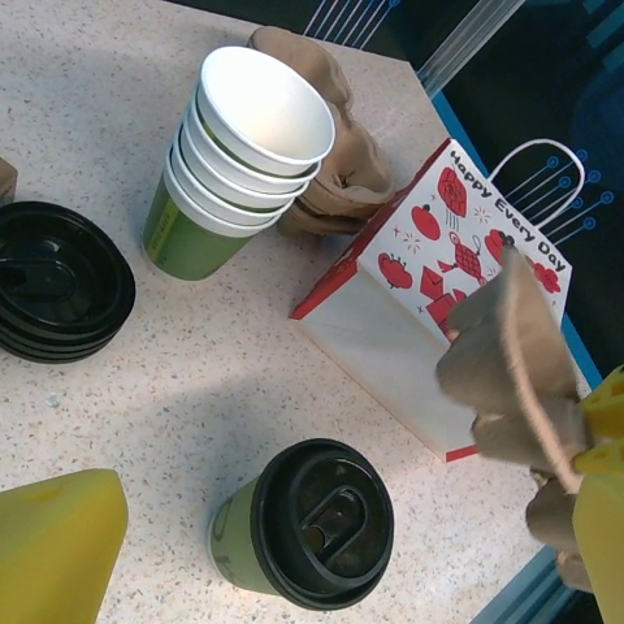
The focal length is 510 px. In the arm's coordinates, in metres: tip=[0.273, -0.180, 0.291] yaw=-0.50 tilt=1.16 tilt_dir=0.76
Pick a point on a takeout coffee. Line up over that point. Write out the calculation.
Takeout coffee: at (310, 524)
Where the gripper would land: (69, 591)
Error right in the image ≈ 0.088 m
Error up in the image ≈ 0.030 m
Image right, in the arm's axes = (cos(yaw), sin(yaw)) = (cos(-0.50), sin(-0.50)) = (0.878, -0.479)
Image up, in the arm's axes = (-sin(yaw), cos(yaw)) = (0.479, 0.878)
Move = error right * image right + error up * image up = 0.088 * (0.878, -0.479) + 0.030 * (0.479, 0.878) = (0.092, -0.016) m
Goal = tip + move = (0.273, -0.180) + (0.092, -0.016) = (0.365, -0.196) m
Length of the move = sqrt(0.092^2 + (-0.016)^2) = 0.093 m
Lined up already (within 0.02 m)? 0.093 >= 0.02, so no
